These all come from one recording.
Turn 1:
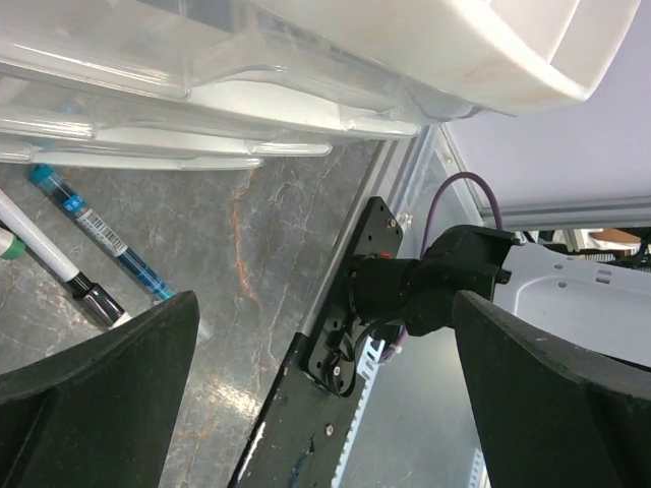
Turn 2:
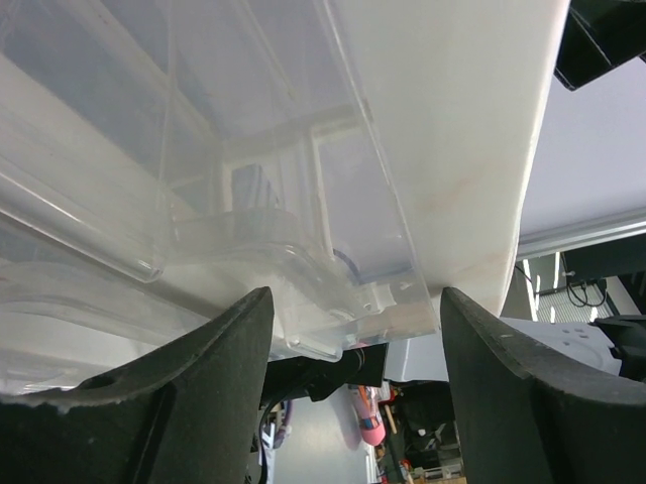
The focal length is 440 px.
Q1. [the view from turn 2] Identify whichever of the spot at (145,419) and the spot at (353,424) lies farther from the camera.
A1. The spot at (353,424).

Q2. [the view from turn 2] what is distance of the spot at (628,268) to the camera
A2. Approximately 832 mm.

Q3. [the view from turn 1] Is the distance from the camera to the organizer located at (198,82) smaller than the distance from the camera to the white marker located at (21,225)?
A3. Yes.

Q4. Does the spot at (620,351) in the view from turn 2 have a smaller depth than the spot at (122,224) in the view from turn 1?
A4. No.

